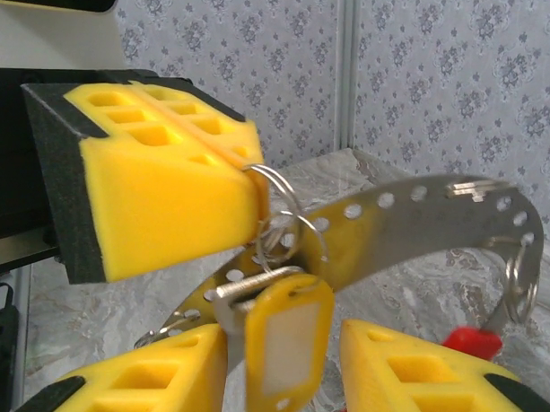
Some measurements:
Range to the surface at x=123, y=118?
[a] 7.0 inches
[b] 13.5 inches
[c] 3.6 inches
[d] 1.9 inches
c

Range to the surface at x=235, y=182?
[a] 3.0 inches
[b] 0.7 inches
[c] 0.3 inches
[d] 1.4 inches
a

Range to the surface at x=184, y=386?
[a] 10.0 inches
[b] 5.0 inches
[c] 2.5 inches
c

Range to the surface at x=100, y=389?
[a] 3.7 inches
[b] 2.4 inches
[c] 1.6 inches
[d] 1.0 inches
b

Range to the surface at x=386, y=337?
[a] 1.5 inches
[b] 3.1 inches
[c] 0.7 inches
b

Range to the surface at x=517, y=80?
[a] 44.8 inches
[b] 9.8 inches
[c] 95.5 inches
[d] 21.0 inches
d

